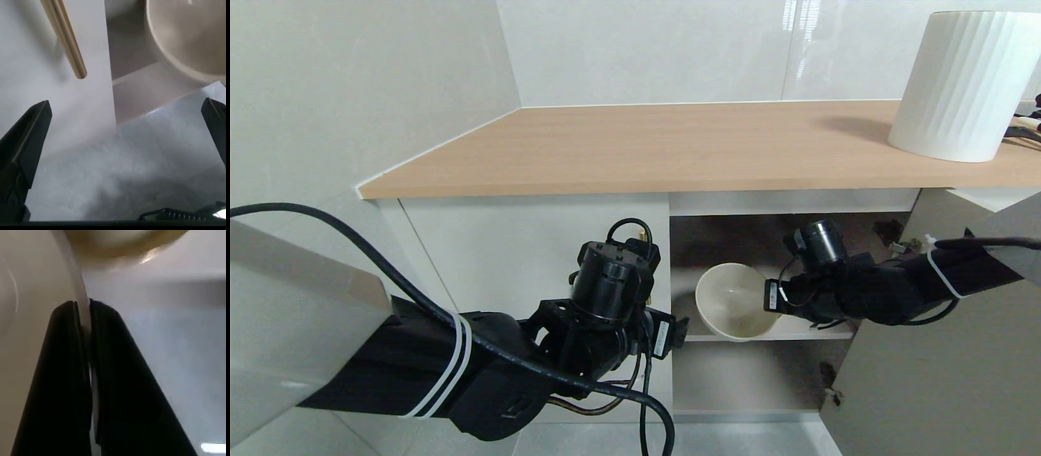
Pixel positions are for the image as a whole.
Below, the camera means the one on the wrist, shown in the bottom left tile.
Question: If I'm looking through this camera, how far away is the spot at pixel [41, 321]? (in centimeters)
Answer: 15

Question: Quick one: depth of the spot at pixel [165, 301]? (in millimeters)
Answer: 503

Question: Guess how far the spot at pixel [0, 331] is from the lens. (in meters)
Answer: 0.16

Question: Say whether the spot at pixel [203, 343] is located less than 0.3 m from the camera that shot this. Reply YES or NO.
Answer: NO

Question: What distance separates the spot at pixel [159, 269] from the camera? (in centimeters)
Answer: 24

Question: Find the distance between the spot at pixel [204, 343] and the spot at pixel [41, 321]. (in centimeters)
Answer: 50

